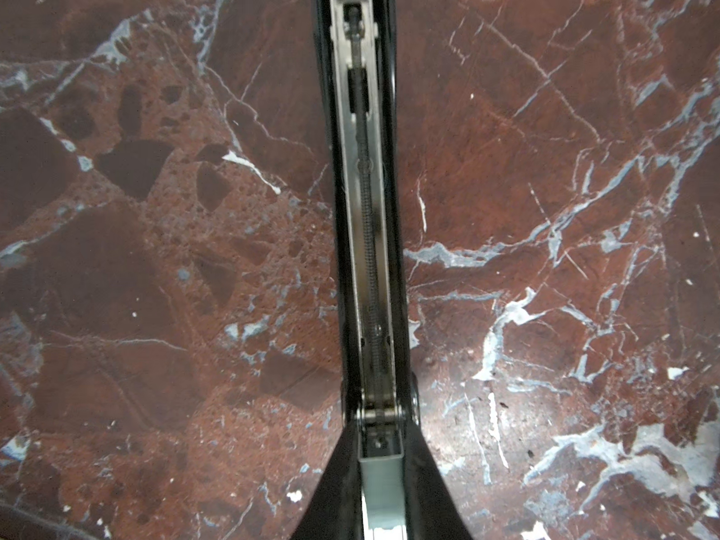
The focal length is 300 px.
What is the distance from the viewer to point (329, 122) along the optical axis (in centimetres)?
12.3

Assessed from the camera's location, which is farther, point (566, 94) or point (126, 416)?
point (126, 416)

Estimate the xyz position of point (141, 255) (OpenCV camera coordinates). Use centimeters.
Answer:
(-9.2, -0.6, 13.5)

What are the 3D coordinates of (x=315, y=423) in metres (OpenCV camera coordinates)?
(-0.019, 0.062, 0.134)

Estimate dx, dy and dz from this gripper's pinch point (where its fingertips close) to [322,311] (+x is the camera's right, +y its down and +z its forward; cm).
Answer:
(-2.1, -3.4, 3.7)

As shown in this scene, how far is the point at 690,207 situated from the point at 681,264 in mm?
22

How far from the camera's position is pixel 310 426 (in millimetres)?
134

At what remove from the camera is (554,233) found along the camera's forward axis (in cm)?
12.1

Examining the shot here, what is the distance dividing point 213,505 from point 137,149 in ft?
0.483

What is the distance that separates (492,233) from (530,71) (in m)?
0.064

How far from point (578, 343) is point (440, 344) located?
59 mm

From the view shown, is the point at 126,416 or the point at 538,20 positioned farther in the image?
the point at 126,416

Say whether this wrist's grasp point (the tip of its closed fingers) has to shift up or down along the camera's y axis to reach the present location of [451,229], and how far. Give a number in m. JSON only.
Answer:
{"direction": "up", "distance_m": 0.067}

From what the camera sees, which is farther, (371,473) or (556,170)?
(556,170)

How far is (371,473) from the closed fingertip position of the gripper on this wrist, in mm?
15

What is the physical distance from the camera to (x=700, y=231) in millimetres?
117

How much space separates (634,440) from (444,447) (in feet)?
0.271

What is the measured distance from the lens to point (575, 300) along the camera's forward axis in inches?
4.81

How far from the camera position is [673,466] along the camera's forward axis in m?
0.122

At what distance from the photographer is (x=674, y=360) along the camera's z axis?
0.120 m

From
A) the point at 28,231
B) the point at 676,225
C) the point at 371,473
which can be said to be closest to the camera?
the point at 371,473

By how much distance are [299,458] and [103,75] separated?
171 millimetres

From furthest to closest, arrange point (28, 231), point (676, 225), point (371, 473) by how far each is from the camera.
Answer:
point (28, 231), point (676, 225), point (371, 473)

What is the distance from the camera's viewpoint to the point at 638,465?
4.87 inches

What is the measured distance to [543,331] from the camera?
124 millimetres

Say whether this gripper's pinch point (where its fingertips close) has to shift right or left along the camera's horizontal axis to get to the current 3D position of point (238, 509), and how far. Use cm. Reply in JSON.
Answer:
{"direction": "left", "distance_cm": 5.9}

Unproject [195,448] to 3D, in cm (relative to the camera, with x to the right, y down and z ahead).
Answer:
(-7.1, 7.3, 13.8)
